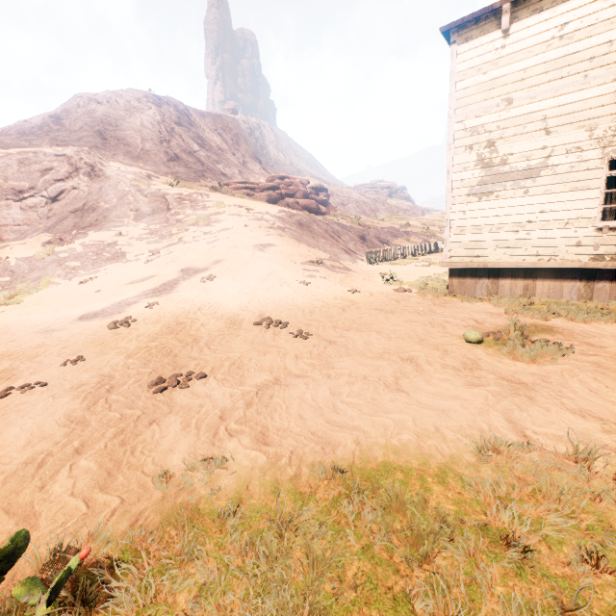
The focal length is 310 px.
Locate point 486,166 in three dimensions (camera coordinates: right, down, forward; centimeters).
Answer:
(478, -378, 825)

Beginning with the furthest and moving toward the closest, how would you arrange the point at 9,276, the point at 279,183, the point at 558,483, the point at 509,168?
the point at 279,183, the point at 9,276, the point at 509,168, the point at 558,483

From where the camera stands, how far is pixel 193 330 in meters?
6.98

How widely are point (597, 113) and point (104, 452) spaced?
35.5ft

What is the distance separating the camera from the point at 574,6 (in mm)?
6684

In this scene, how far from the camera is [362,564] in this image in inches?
74.3

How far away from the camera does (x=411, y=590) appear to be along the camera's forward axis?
1.75 meters

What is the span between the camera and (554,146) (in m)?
7.35

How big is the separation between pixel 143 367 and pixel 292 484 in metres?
3.78

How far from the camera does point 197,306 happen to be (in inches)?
352

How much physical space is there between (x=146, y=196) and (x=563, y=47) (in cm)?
2425

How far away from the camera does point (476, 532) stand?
2.06 meters

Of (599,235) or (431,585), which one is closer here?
(431,585)

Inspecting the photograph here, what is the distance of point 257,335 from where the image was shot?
6.54 m

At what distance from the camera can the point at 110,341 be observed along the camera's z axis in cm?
666

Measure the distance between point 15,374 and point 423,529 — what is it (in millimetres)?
6451

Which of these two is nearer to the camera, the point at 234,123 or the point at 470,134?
the point at 470,134

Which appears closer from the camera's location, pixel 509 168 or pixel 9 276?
pixel 509 168

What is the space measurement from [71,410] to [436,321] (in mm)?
6717

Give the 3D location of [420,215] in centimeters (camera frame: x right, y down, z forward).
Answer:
(2207, -1828, 6062)

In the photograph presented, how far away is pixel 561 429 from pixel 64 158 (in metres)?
32.9

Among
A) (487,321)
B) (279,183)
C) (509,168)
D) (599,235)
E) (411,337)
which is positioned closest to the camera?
(411,337)

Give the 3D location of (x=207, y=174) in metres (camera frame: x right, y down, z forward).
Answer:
(-11.77, -15.59, 36.03)
